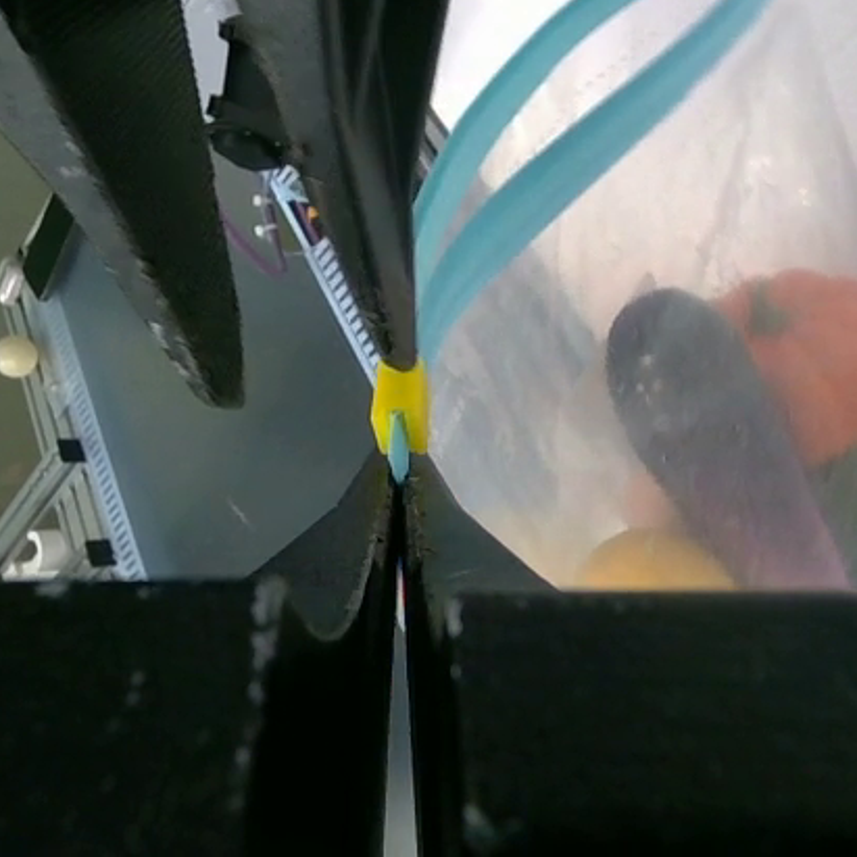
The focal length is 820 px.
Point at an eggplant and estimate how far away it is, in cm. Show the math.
Location: (707, 428)
Edge pixels: (662, 485), (784, 421)
Apparent size = sqrt((784 - 662)**2 + (485 - 421)**2) = 138 px
Actual size ~ 7.0 cm
Distance from the camera = focal length * actual size / apparent size = 820 * 7.0 / 138 = 41.6 cm
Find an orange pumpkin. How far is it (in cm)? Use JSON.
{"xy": [822, 334], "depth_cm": 39.3}
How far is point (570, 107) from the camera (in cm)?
50.3
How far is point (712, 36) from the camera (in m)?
0.444
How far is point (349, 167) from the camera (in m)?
0.117
